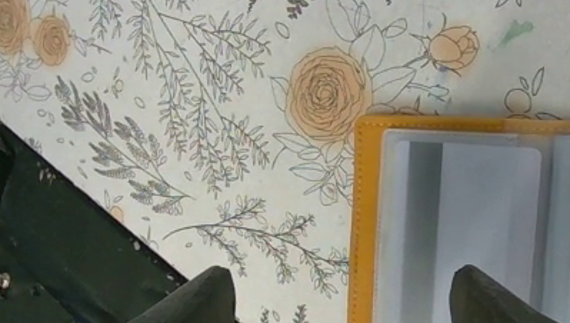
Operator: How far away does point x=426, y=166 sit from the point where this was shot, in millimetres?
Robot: Approximately 227 mm.
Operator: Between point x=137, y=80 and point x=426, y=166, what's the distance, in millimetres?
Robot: My estimate is 161 mm.
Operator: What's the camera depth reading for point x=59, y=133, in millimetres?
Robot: Looks like 353 mm.
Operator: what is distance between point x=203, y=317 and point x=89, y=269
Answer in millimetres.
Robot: Just about 245 mm.
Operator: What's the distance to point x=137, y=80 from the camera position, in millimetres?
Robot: I'd estimate 319 mm.
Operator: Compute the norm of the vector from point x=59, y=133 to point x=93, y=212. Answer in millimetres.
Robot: Estimated: 49 mm.
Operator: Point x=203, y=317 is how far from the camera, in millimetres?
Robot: Around 119 mm.
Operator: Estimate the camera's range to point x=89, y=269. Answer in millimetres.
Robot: 345 mm, roughly.
